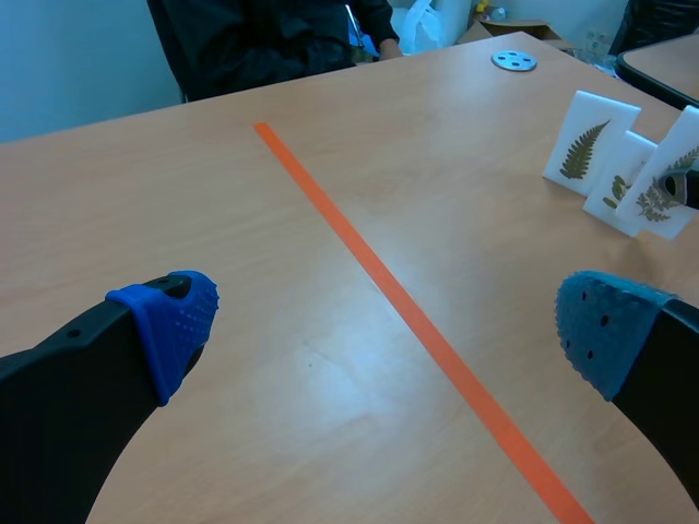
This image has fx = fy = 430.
the table at (x=339, y=366) camera depth: 13.5 inches
deeper of the point at (x=658, y=112) and the point at (x=152, y=63): the point at (x=152, y=63)
farther of the point at (x=379, y=364) and the point at (x=508, y=20): the point at (x=508, y=20)
less depth (the point at (x=504, y=311) vs the point at (x=121, y=23)): the point at (x=504, y=311)
the point at (x=508, y=20) distance from the point at (x=658, y=112): 69.4 inches
the point at (x=375, y=435) distance from lens: 12.1 inches
distance from the point at (x=121, y=23) to the table at (x=339, y=366): 36.3 inches
